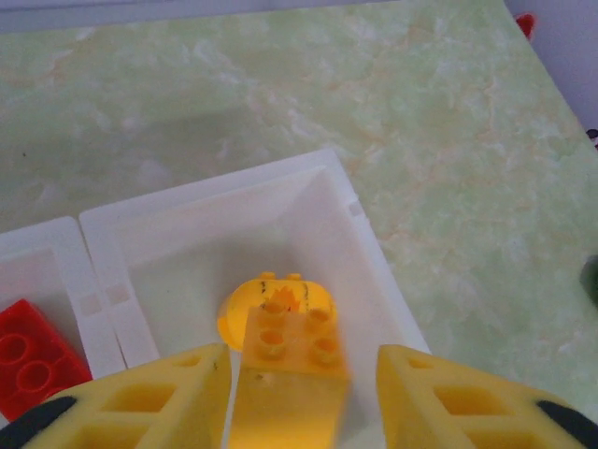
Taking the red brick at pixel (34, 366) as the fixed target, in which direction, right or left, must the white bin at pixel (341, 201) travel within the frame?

left

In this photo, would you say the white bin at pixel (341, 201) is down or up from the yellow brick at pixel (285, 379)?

up

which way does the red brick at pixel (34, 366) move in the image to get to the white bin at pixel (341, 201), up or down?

up

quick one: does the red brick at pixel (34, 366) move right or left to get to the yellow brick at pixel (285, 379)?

right

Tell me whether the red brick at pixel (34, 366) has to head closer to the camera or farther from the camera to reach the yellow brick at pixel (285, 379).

closer

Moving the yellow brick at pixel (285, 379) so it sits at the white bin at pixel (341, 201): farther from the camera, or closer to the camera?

farther

